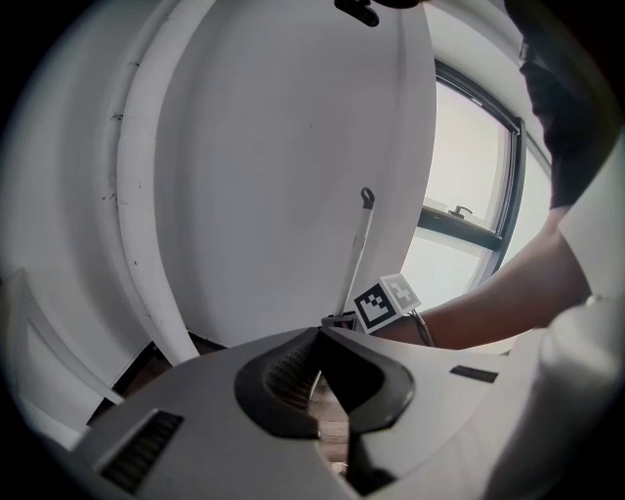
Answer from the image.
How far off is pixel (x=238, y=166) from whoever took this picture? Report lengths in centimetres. around 34.3 centimeters
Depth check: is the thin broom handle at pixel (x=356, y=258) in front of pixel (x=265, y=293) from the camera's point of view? yes
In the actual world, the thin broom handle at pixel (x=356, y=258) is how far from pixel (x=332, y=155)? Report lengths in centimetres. around 26.8 centimeters
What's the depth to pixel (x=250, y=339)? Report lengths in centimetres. around 59.0 centimeters
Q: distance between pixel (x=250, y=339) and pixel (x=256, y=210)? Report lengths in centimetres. around 57.5 centimeters
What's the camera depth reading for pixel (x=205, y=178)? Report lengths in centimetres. around 36.0 centimeters
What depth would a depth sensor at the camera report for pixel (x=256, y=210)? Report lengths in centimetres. around 38.3 centimeters
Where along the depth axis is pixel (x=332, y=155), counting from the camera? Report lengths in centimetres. around 31.4 centimeters
